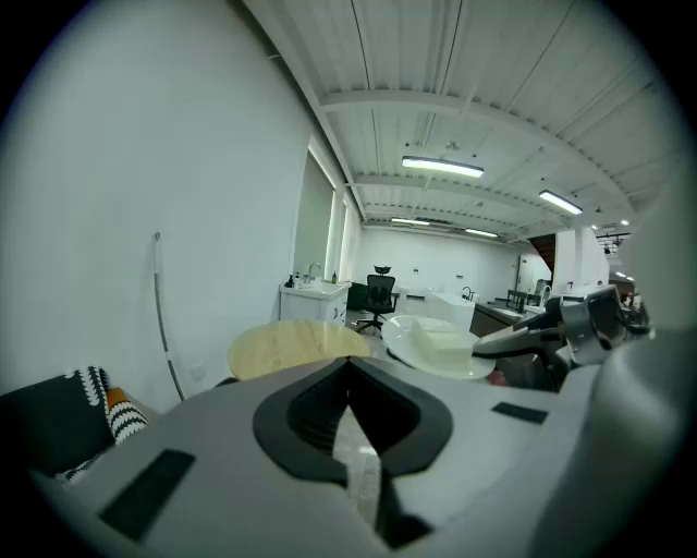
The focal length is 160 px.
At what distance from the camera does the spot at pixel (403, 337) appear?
8.1 inches
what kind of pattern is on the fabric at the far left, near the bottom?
it has a bold black and white pattern with stripes and zigzag-like shapes.
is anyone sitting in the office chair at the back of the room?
no, the office chair is empty.
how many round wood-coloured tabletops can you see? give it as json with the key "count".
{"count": 1}
